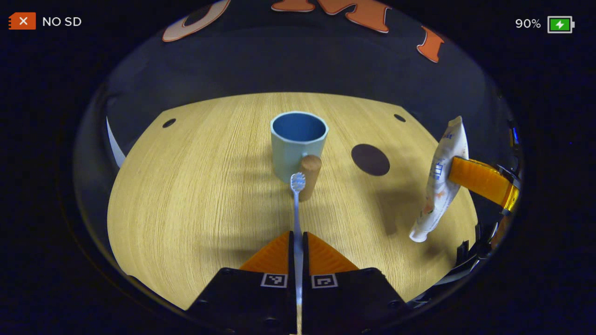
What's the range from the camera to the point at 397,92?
Approximately 17.3 in.
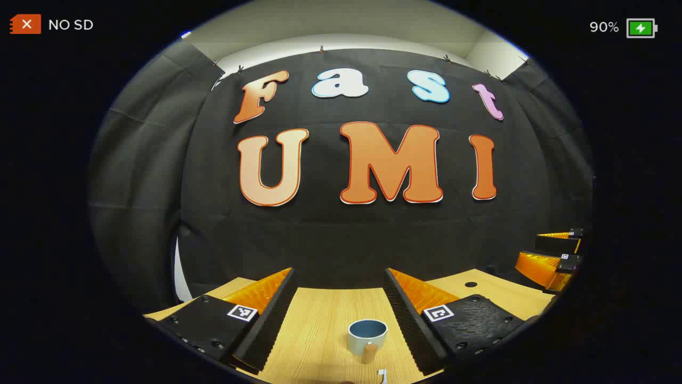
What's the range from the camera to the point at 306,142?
Approximately 23.0 in.
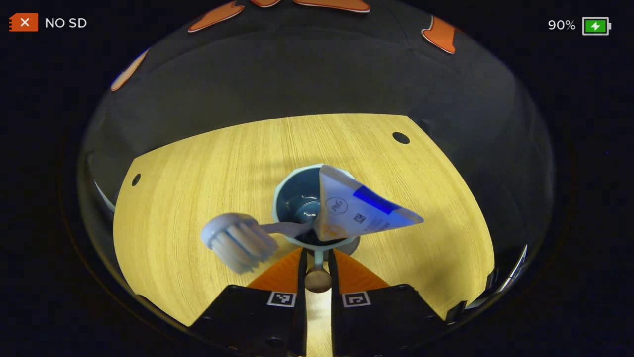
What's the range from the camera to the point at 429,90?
Approximately 9.9 in.
